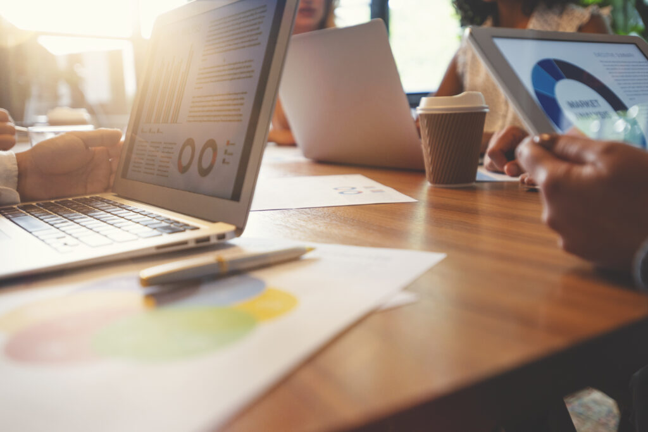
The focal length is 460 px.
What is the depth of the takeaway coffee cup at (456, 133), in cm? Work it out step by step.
Edges: (452, 95), (452, 186)
True size parallel to the image plane: about 14.2 cm
Size in pixels = 186 - 95 = 91 px
Distance from the camera = focal length * true size / size in pixels = 460 * 14.2 / 91 = 71.8 cm
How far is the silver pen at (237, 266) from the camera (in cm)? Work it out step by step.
Edges: (139, 279), (313, 249)
True size parallel to the image plane: about 13.6 cm
Size in pixels = sqrt((313 - 139)^2 + (279 - 249)^2) = 177 px
Distance from the camera = focal length * true size / size in pixels = 460 * 13.6 / 177 = 35.3 cm
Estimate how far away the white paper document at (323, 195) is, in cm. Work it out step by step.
Edges: (251, 208), (415, 199)
True size parallel to the image plane: about 26.8 cm
Size in pixels = sqrt((415 - 251)^2 + (208 - 199)^2) = 164 px
Distance from the camera = focal length * true size / size in pixels = 460 * 26.8 / 164 = 75.2 cm
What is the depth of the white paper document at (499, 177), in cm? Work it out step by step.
Edges: (475, 178), (518, 178)
True size parallel to the image plane: about 7.8 cm
Size in pixels = 518 - 475 = 43 px
Distance from the camera = focal length * true size / size in pixels = 460 * 7.8 / 43 = 83.4 cm
